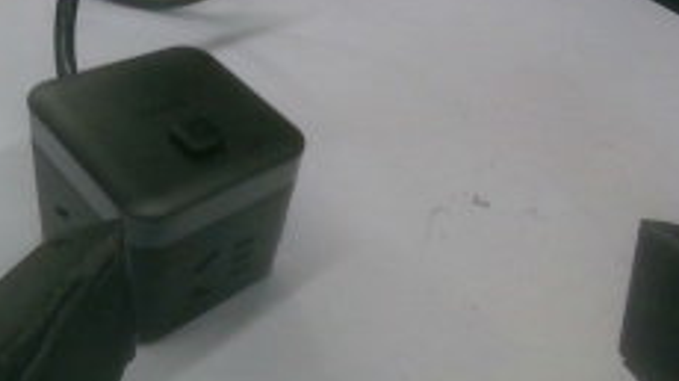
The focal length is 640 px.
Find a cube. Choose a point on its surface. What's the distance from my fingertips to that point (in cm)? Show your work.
Where the fingertips would meet: at (367, 258), depth ≈ 11.4 cm
Cube: at (169, 178), depth ≈ 15.9 cm
Forward = object depth - fingertip depth = 15.9 - 11.4 = 4.5 cm
Right of the fingertips ≈ -4.5 cm
Down from the fingertips ≈ -1.7 cm
Total distance = √(forward² + right² + down²) = √(4.5² + (-4.5)² + (-1.7)²) = 6.6 cm
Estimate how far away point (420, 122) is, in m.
0.304
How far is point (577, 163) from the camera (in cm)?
31.1
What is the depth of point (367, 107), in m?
0.303
